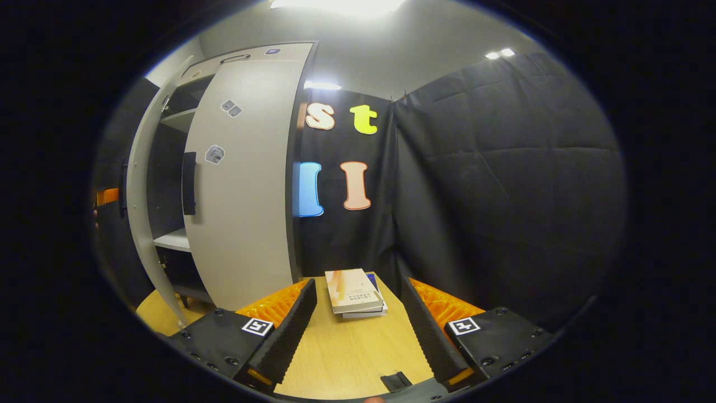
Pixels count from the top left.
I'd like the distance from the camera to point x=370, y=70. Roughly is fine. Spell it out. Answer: One hundred twenty-one centimetres.
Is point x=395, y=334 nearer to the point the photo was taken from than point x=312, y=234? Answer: Yes.
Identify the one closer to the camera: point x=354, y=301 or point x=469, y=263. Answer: Point x=354, y=301.
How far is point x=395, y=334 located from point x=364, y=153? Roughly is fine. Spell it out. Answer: One hundred seven centimetres.
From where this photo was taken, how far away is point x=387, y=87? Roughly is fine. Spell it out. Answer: One hundred twenty-one centimetres.
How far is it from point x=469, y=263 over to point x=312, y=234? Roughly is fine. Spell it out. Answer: Eighty centimetres.
